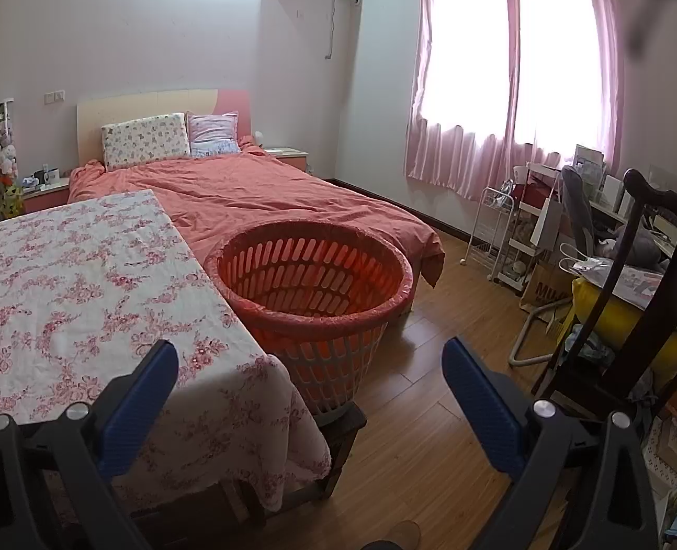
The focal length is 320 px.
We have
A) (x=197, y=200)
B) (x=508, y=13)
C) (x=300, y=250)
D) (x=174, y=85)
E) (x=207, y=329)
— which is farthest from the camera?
(x=174, y=85)

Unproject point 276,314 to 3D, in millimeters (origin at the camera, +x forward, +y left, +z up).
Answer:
(314, 61, -40)

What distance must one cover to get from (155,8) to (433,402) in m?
3.16

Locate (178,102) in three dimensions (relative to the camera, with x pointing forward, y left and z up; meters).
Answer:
(2.041, 1.247, 1.353)

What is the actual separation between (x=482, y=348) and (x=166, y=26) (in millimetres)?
3090

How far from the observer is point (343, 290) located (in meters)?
0.57

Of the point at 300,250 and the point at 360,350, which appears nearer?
the point at 360,350

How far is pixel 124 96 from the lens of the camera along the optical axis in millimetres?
1745

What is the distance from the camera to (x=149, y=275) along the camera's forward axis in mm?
328

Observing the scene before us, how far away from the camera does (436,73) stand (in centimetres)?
222.5

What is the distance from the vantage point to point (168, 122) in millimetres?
1969

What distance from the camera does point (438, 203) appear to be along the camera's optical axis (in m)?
2.66

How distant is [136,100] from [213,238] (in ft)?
6.00

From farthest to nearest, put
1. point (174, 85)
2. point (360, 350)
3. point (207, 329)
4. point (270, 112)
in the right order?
point (270, 112) > point (174, 85) > point (360, 350) > point (207, 329)

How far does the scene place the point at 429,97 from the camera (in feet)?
7.73

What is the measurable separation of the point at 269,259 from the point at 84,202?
1.432 feet

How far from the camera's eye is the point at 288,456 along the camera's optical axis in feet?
1.02

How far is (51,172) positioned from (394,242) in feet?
7.82

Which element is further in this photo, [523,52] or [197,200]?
[523,52]

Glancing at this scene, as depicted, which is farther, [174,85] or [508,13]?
[174,85]

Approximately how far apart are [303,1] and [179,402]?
345.3 cm

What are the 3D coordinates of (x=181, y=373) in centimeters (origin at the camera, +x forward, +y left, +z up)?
(21.8, 11.9, -7.8)

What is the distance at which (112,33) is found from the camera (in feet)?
4.76
